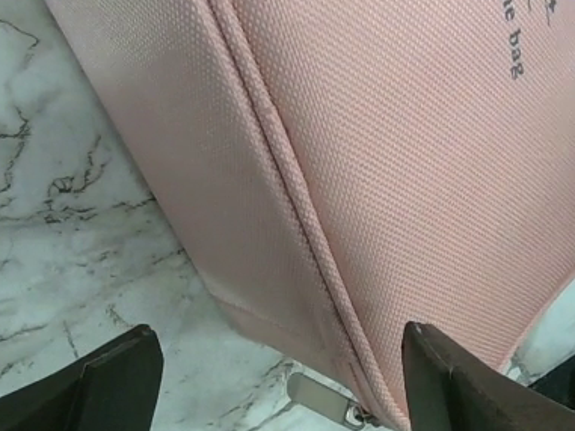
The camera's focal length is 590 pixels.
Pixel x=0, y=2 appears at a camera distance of 190 millimeters.
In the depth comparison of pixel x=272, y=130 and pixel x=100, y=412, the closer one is pixel x=100, y=412.
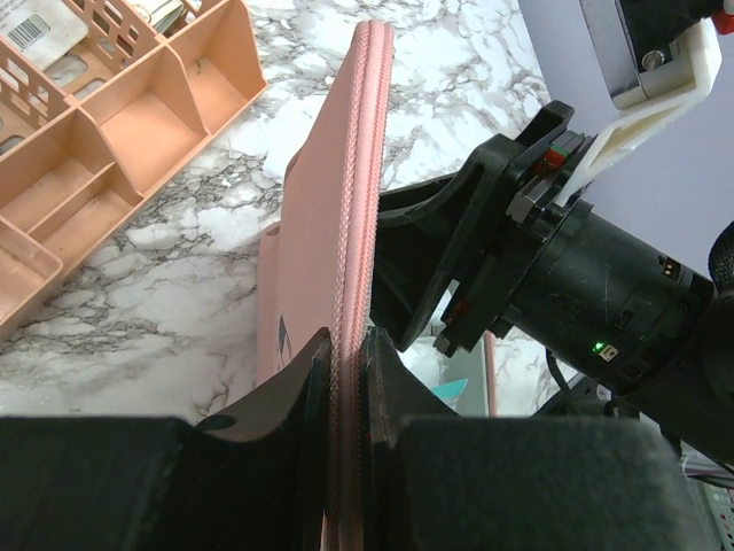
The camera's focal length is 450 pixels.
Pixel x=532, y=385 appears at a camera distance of 636 millimeters.
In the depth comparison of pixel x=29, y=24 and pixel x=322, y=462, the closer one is pixel x=322, y=462.
